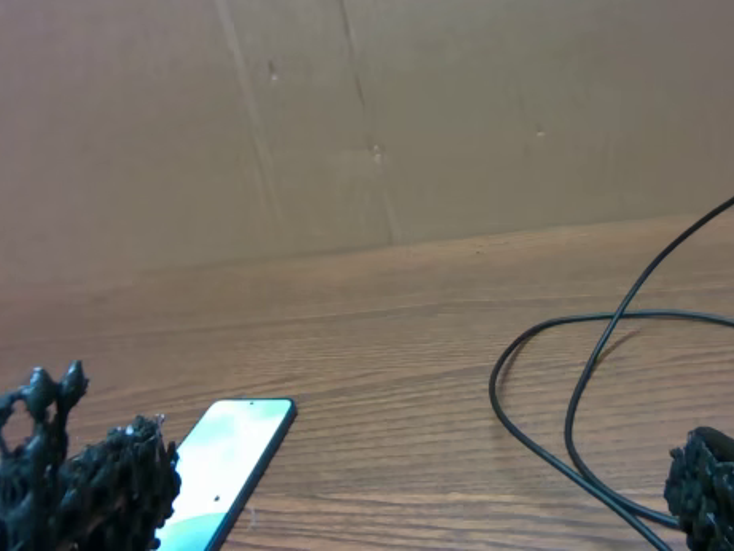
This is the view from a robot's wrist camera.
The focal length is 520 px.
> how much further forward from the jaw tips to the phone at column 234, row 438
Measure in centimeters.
21.0
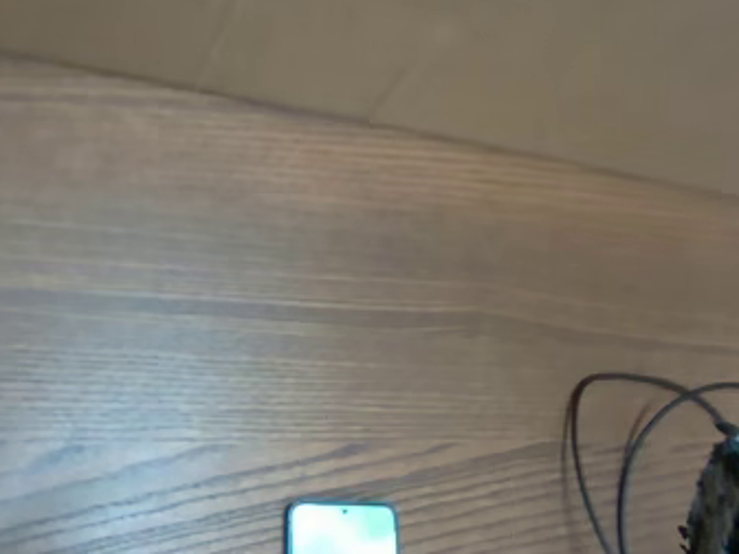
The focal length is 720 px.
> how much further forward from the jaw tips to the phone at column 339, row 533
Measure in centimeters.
24.7
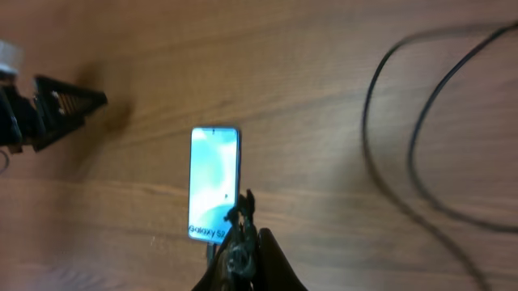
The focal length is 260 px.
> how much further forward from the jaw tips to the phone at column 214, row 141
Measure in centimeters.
25.7
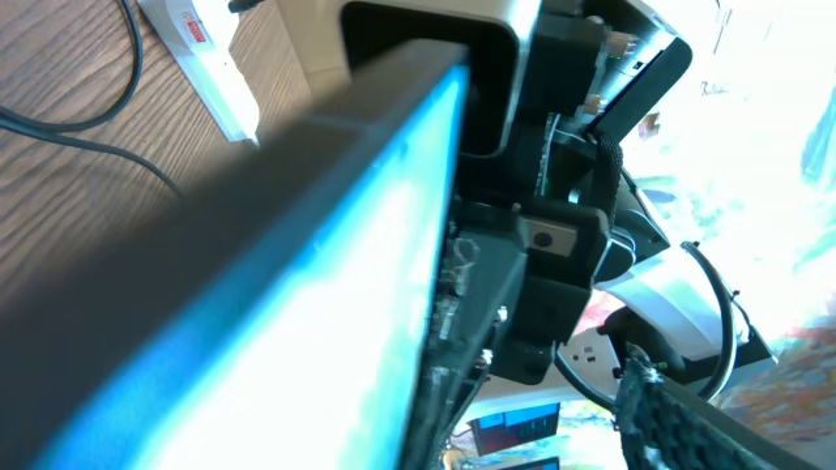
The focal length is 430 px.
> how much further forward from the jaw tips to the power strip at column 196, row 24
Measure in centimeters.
31.3
